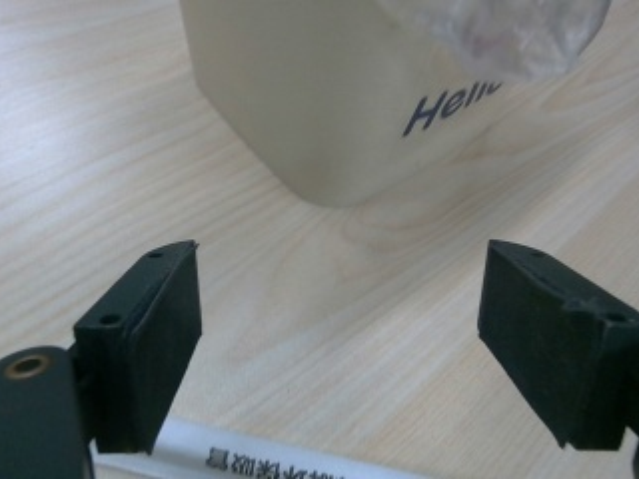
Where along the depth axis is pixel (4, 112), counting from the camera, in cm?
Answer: approx. 22.6 cm
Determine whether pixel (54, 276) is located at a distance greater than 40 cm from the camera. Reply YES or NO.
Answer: NO
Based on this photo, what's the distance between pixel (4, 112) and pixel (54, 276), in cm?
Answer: approx. 11.2 cm
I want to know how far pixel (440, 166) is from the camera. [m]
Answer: approx. 0.239 m
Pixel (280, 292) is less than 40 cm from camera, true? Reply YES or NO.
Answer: YES
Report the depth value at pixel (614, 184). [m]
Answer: approx. 0.248 m
